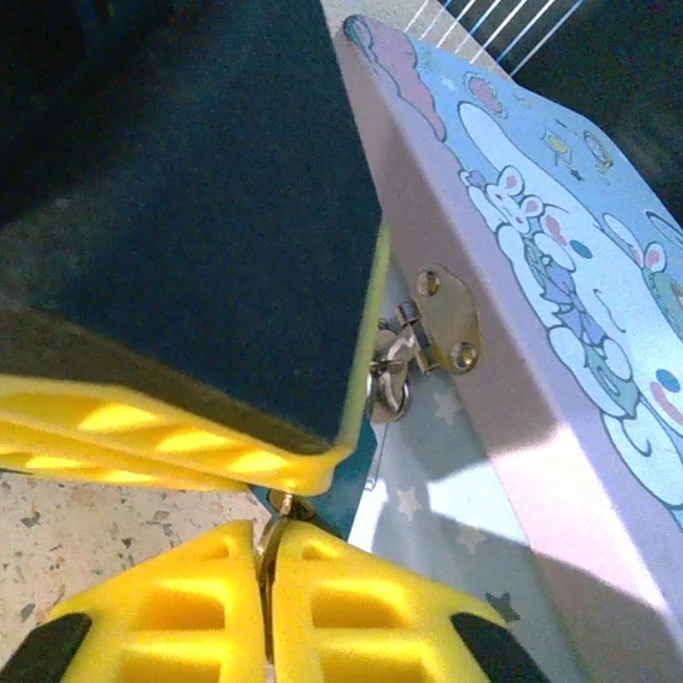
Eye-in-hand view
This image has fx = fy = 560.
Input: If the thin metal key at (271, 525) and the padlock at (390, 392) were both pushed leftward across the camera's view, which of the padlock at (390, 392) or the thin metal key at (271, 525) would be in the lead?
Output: the thin metal key
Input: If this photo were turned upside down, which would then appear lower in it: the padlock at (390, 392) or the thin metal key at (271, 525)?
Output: the padlock
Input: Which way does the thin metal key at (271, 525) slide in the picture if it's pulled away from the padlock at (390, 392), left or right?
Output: left
